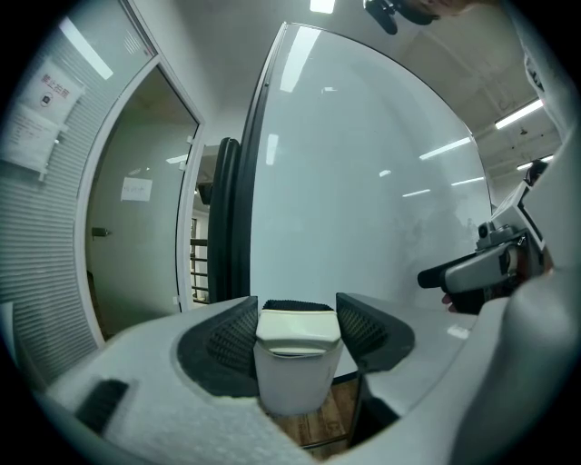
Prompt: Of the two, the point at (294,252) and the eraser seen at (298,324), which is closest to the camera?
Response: Closer: the eraser seen at (298,324)

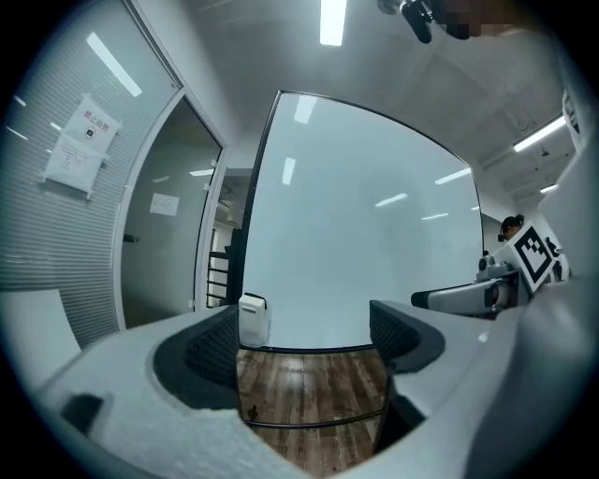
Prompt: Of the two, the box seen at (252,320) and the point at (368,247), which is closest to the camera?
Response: Closer: the box seen at (252,320)

